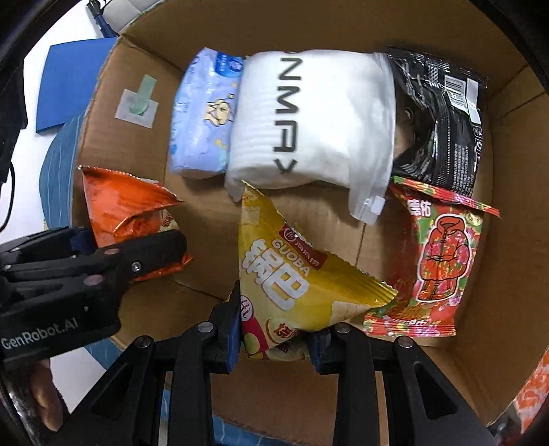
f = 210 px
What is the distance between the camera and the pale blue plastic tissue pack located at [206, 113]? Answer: ~10.9 centimeters
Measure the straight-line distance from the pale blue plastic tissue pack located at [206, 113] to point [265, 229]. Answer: ~8.2 centimeters
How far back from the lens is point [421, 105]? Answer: ~9.2 centimeters
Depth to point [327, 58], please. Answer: ~8.4 centimeters
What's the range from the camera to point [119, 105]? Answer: ~11.5 centimeters
